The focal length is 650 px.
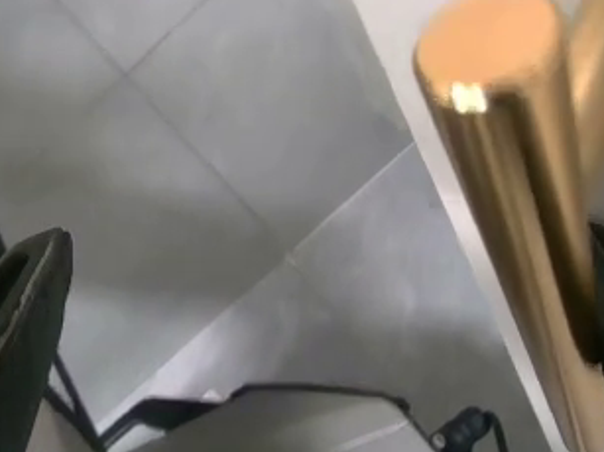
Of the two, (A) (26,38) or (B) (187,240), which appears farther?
(B) (187,240)

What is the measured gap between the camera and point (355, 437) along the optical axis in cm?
57.4

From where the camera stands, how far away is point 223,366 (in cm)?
98.9

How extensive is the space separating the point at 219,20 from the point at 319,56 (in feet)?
0.438

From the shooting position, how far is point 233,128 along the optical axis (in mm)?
778

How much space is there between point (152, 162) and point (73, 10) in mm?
198

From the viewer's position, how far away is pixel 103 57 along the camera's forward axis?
0.648 meters

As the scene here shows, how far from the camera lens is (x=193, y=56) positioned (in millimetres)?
700

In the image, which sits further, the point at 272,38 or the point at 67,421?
the point at 272,38

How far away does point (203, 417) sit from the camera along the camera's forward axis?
0.651 m

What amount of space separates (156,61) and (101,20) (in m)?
0.075

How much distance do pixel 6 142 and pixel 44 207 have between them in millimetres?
95

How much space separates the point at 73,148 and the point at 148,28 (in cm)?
15.1

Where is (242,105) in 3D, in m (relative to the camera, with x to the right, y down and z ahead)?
(-0.071, -0.142, 0.765)

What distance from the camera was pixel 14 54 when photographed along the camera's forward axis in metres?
0.599

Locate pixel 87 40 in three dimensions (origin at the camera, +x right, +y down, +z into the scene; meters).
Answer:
(-0.210, -0.181, 0.629)

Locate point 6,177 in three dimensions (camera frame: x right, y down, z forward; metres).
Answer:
(-0.310, -0.051, 0.663)

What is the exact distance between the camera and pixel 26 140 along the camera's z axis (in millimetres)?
651

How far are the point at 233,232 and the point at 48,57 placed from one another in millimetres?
344

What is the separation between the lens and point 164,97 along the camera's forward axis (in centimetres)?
71.1
